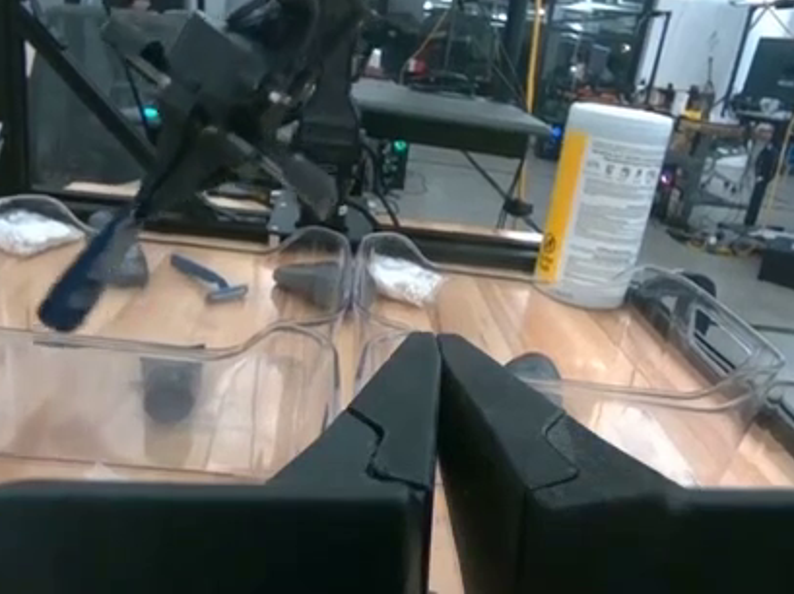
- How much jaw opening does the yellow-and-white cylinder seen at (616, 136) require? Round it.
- Best guess: 10 cm.
